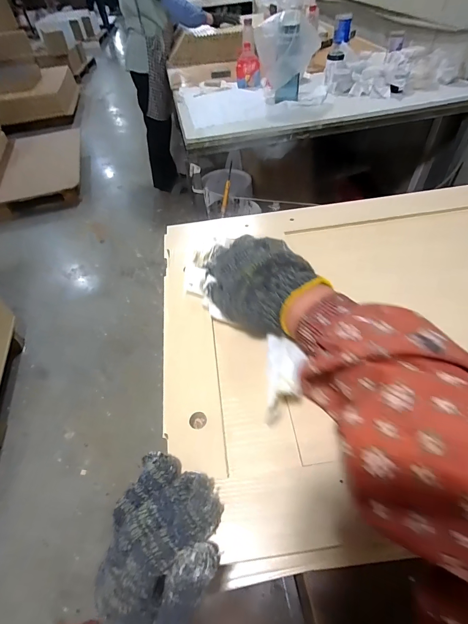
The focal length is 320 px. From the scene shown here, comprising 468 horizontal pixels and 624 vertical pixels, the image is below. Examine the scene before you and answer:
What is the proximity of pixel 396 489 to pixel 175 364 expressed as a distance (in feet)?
0.67

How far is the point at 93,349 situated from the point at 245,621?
4.033ft

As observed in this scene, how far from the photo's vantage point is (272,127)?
1.14 meters

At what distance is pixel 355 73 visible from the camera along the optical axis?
127.6 cm

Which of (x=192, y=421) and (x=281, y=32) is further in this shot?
(x=281, y=32)

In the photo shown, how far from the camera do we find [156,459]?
0.24 meters

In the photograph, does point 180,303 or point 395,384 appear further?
point 180,303

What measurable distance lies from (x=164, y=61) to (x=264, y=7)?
76.8 cm

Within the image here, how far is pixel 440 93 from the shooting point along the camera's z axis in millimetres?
1185

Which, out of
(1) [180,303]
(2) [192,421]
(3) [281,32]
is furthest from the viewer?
(3) [281,32]

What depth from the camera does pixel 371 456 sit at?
18.0 cm

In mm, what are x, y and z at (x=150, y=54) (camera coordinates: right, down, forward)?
(-442, -1360, 1687)

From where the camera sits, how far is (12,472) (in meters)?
1.26

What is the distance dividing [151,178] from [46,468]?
189.2cm

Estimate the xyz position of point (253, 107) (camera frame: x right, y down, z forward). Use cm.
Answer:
(7.6, -80.7, 126.5)

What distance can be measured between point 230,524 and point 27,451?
1.43 metres

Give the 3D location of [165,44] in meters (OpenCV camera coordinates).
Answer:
(-0.359, -1.407, 1.685)

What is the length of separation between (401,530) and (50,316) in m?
1.96

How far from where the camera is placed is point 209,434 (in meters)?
0.27

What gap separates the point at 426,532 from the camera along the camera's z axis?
0.15 m

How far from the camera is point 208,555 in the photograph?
0.20 meters

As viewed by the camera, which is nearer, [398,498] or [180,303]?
[398,498]

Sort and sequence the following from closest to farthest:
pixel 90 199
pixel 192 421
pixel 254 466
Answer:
1. pixel 254 466
2. pixel 192 421
3. pixel 90 199
